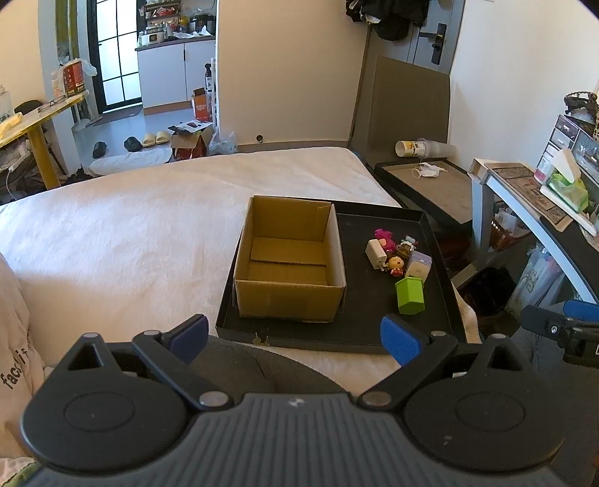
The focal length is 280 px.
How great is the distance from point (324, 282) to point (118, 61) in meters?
3.15

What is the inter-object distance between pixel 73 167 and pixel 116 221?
1.40 m

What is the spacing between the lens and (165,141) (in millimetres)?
1681

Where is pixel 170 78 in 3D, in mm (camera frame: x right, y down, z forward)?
(-1132, -1556, 1973)

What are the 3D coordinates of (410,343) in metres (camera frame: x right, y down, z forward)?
(0.046, 0.037, 0.101)

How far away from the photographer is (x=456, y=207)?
68.5 cm

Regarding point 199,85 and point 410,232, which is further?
point 199,85

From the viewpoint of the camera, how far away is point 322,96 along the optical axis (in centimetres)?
149.6

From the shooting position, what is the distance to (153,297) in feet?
1.32

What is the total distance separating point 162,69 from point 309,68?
1502 mm

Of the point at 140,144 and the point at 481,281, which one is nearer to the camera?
the point at 481,281

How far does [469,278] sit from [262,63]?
1.42m

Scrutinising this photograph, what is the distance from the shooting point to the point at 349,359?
371 millimetres

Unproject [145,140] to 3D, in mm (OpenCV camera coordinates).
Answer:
(-1061, -773, 1640)

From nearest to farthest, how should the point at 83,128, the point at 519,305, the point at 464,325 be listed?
the point at 464,325, the point at 519,305, the point at 83,128

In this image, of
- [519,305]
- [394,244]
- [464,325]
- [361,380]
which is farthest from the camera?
[519,305]

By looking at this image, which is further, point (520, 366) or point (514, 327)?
point (514, 327)

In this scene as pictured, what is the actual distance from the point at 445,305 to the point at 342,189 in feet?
1.19

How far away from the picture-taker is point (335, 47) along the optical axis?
1263 millimetres

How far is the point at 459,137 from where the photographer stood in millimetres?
865

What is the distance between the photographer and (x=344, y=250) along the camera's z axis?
512 millimetres

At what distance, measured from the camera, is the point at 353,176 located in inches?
27.54

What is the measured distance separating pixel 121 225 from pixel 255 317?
1.254 ft
